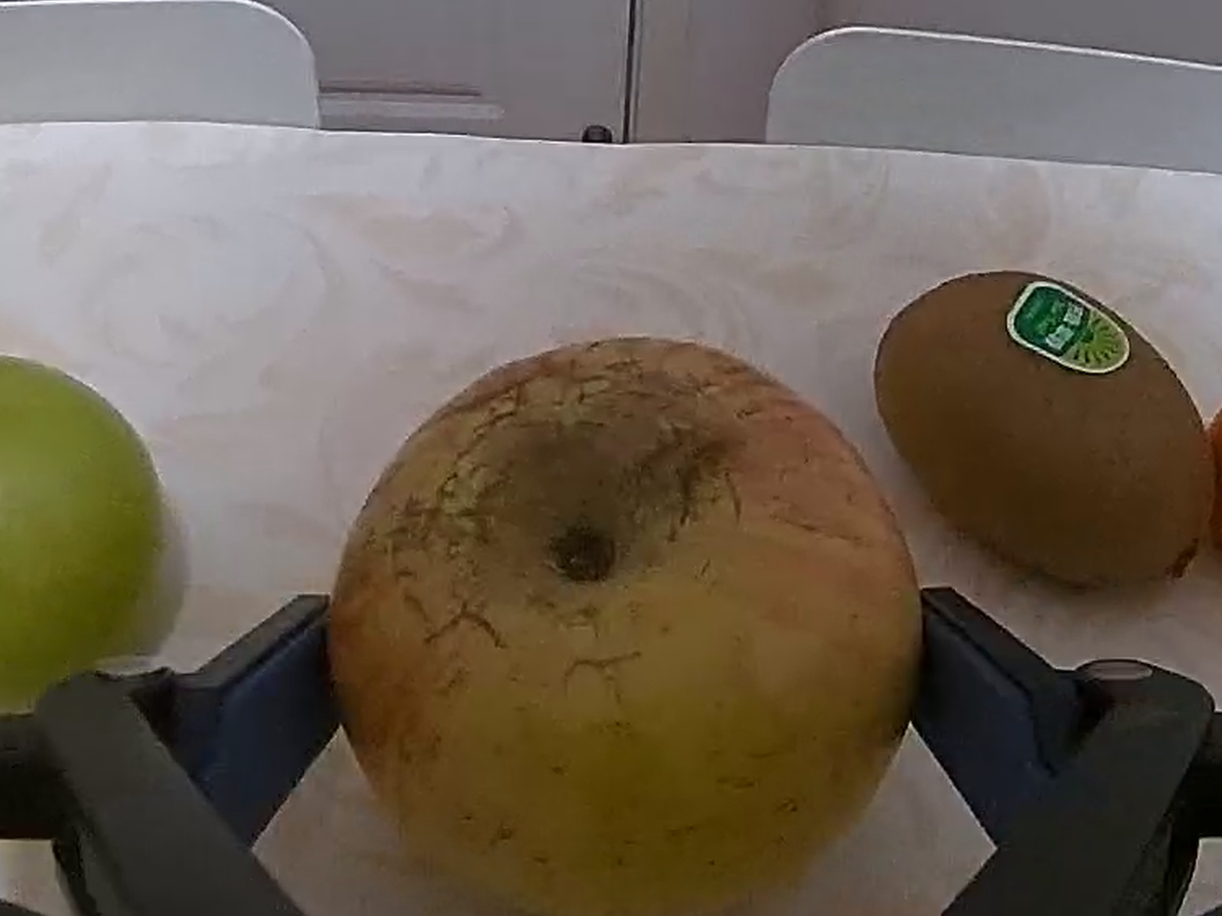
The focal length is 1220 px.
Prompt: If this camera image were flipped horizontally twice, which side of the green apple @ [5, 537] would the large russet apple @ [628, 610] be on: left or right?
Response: Right.

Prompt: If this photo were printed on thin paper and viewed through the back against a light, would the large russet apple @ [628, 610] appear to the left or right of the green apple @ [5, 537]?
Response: Left.

